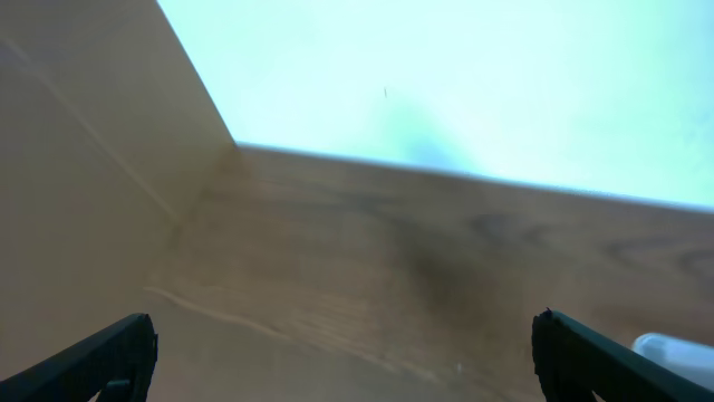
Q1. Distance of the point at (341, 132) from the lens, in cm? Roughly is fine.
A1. 67 cm.

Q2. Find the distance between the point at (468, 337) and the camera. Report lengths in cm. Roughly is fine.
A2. 50 cm.

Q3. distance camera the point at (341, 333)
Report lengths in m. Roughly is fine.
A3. 0.53 m.

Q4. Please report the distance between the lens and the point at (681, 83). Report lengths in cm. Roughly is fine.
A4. 42 cm.

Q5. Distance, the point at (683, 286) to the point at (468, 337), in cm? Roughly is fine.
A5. 31 cm.

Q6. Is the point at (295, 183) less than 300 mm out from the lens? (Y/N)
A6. N.

